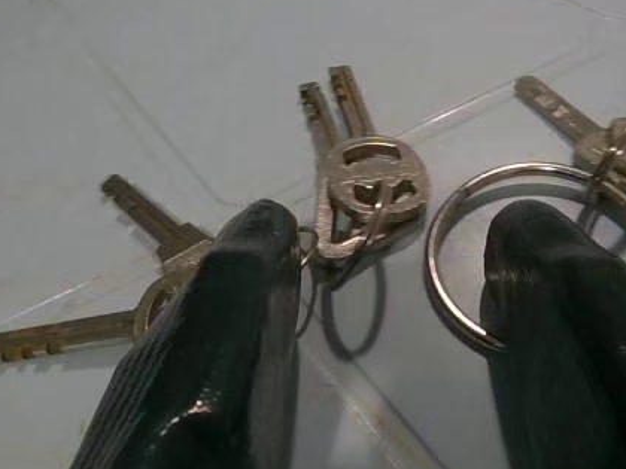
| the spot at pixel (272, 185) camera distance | 13.6 centimeters |
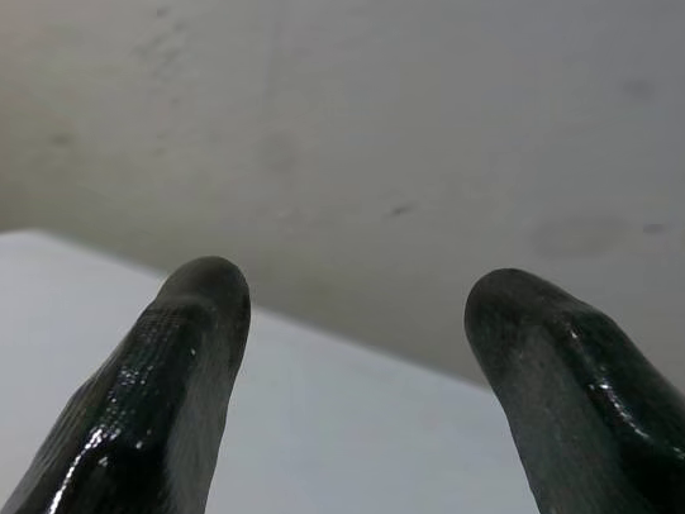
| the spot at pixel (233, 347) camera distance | 8.9 centimeters |
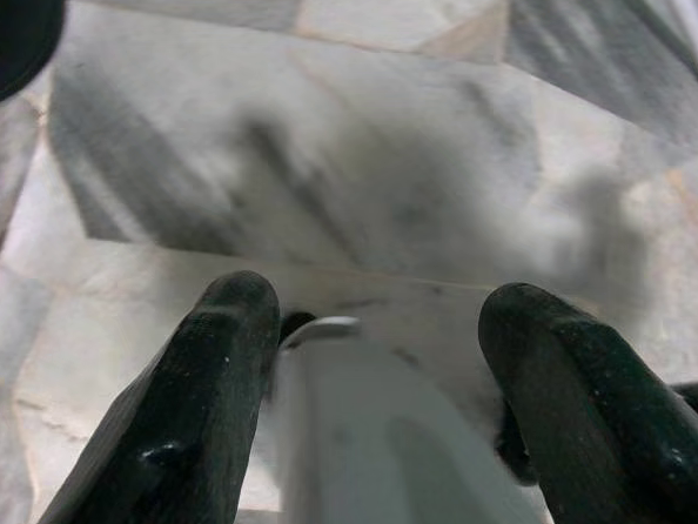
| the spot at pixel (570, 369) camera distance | 6.9 centimeters |
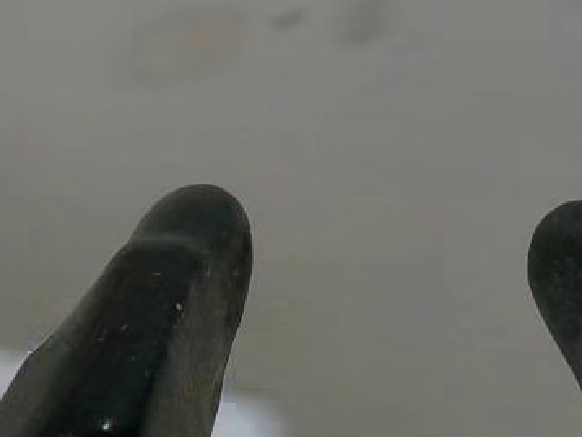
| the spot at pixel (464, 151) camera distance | 35.1 centimeters |
